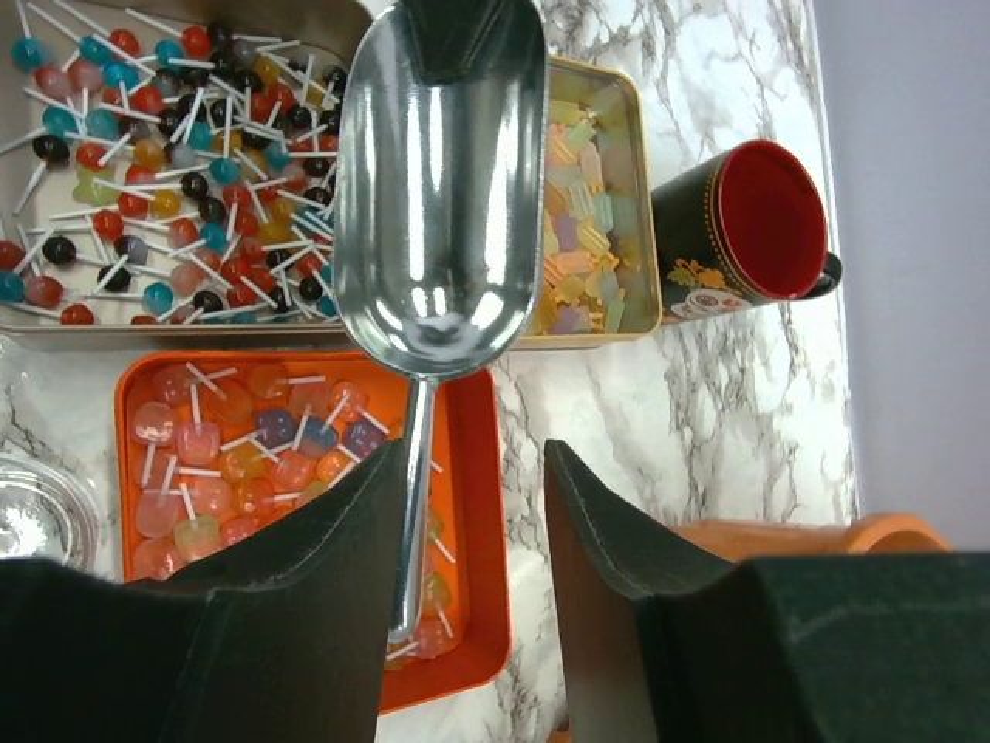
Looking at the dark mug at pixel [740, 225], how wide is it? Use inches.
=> 4.5 in
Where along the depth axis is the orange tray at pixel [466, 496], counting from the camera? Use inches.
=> 14.8 in
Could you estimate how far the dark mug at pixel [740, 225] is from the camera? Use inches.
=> 16.1 in
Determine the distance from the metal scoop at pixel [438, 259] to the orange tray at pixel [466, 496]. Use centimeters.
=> 23.6 cm
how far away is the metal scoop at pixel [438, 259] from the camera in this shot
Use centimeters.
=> 16.5 cm
